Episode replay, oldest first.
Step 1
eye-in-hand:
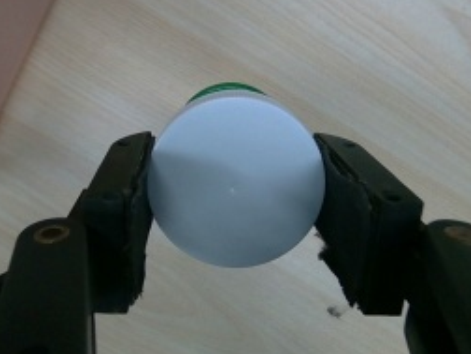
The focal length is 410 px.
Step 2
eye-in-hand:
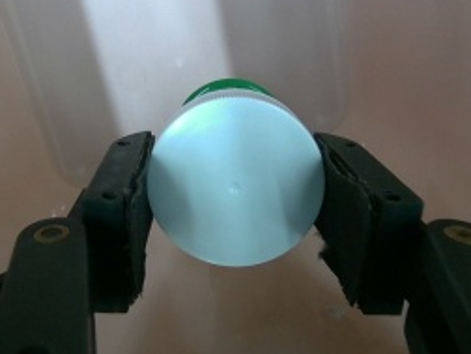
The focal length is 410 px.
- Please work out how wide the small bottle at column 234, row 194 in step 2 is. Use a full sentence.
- The small bottle at column 234, row 194 in step 2 measures 39 mm across.
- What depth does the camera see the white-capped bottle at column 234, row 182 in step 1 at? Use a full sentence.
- The distance between the lens and the white-capped bottle at column 234, row 182 in step 1 is 89 mm.
